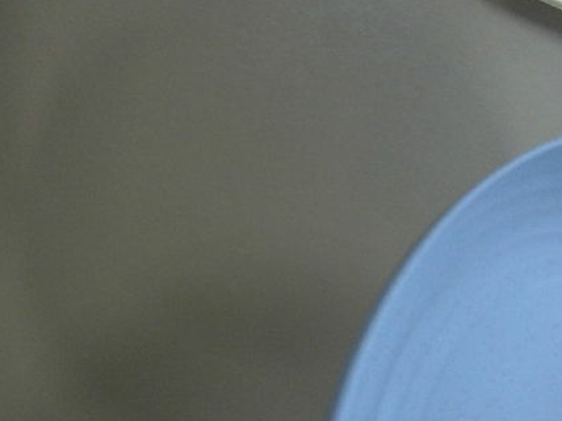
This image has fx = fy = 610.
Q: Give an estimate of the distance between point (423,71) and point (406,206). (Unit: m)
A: 0.065 m
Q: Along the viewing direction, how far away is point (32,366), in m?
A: 0.228 m
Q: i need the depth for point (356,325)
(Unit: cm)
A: 28.7 cm
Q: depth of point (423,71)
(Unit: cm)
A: 29.6 cm
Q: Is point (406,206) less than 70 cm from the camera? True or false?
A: True
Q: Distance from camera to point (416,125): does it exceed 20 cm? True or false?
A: True
